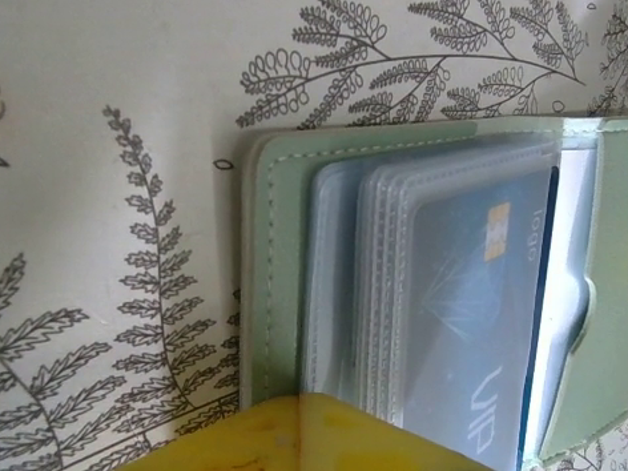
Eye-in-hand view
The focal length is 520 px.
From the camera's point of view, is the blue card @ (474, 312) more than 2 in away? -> yes
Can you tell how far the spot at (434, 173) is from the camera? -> I'd estimate 9.2 cm.
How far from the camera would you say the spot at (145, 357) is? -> Roughly 7.6 cm.
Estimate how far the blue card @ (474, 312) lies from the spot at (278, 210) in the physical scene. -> Around 5.5 cm.
